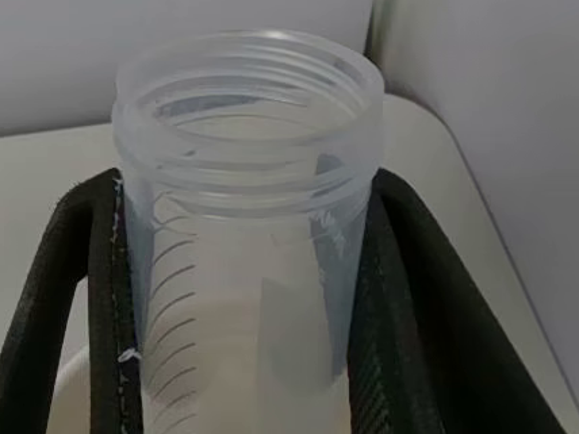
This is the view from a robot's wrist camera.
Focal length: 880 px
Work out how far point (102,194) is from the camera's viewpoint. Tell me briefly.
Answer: That's 12.2 cm.
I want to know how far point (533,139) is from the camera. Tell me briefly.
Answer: Approximately 25.5 cm.
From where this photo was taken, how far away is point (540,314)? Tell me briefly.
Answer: 26.7 cm from the camera.
